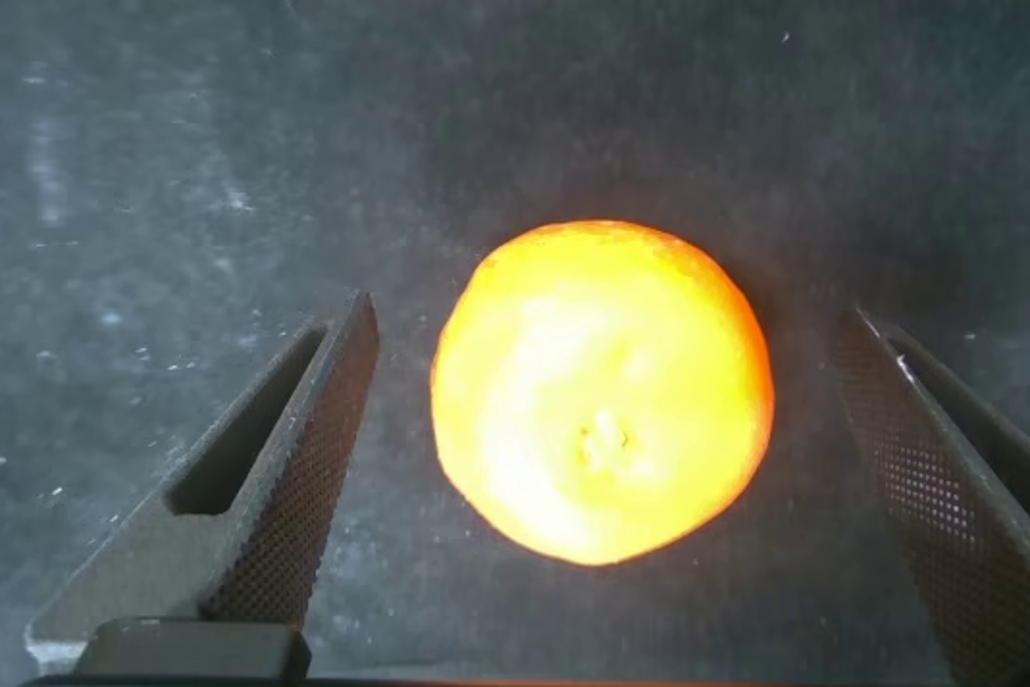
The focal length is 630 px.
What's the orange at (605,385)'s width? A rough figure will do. approx. 3in
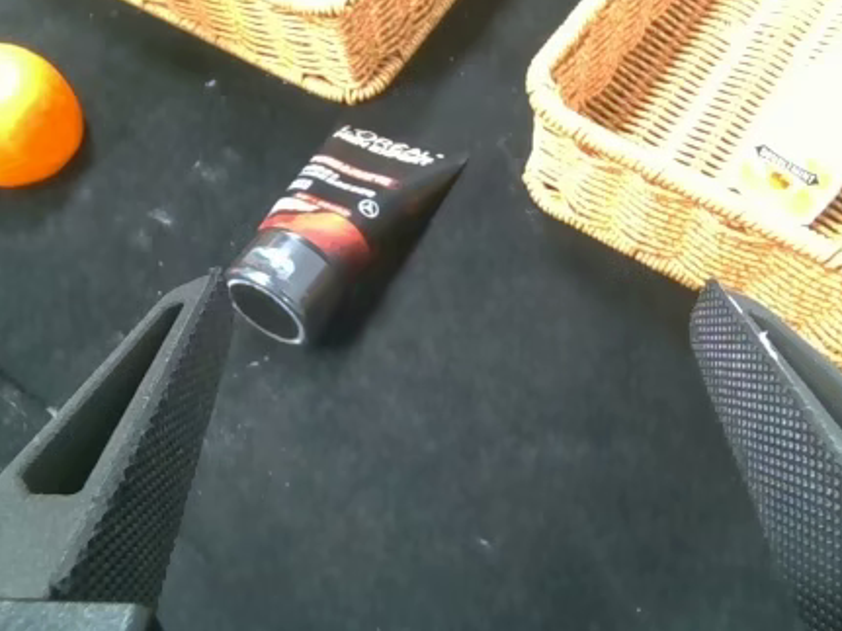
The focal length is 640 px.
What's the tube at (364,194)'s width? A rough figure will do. approx. 2in
